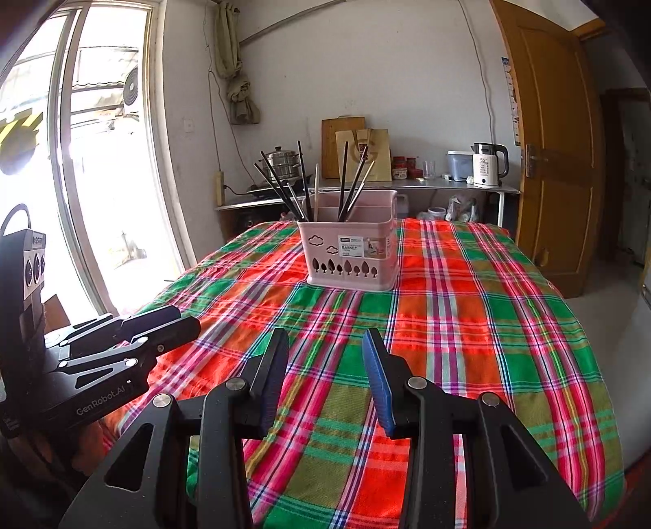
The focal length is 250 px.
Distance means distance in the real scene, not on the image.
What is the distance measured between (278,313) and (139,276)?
307.7 cm

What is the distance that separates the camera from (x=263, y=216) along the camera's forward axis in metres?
1.636

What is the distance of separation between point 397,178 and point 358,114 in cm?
54.5

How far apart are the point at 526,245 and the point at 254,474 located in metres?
1.599

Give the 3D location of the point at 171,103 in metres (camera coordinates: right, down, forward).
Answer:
(-0.905, -1.009, 1.029)

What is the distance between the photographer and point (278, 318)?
35.2cm

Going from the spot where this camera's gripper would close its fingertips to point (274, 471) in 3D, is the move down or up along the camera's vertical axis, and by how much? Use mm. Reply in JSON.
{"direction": "down", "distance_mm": 127}

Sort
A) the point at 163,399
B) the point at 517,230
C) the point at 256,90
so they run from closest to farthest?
the point at 163,399
the point at 517,230
the point at 256,90

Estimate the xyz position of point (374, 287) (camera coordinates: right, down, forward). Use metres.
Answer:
(0.079, 0.022, 0.383)

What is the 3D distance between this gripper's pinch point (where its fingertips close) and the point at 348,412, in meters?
0.121

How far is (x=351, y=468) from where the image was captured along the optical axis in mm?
154

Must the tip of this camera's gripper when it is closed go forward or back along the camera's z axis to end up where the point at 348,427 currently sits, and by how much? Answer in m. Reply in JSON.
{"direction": "forward", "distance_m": 0.061}

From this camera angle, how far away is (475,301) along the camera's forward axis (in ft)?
1.022

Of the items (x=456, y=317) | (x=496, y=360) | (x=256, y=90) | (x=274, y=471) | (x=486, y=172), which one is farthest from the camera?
(x=256, y=90)

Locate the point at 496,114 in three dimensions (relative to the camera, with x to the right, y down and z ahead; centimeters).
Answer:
(117.7, -107.4, 113.2)

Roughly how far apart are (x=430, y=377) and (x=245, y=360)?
0.697ft

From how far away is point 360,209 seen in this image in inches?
15.09

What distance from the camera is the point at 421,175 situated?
4.711ft

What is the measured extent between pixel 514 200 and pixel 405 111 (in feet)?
2.972

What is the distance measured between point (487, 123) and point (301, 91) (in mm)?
1339

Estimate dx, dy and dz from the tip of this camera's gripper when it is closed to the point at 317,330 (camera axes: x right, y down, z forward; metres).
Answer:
(-0.009, 0.037, 0.188)

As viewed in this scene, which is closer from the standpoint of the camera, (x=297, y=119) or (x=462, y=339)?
(x=462, y=339)

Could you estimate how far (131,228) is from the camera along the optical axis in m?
2.867

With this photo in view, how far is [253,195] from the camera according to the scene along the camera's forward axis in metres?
1.503

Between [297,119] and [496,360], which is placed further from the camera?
[297,119]

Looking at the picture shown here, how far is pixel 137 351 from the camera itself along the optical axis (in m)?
0.111

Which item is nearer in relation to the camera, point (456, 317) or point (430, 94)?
point (456, 317)
